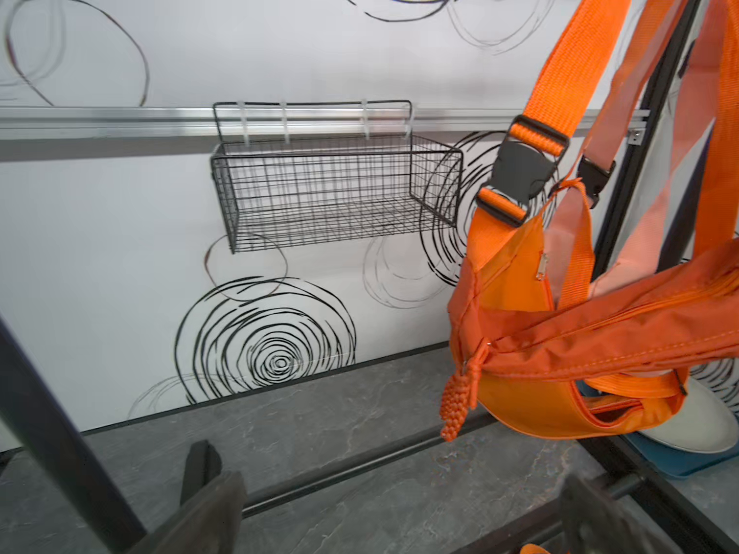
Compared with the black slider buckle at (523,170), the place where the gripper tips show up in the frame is lower.
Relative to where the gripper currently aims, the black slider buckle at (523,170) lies 3.3 inches to the right and 2.3 inches up.
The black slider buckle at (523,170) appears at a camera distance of 8.9 inches.
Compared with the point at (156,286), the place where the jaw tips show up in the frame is lower.
